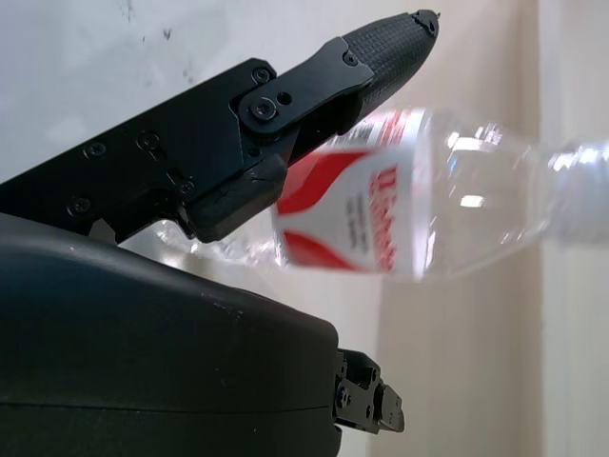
1. Checking: how far is the spot at 99,66 from my camera right now? [millimetres] Just the number.
143
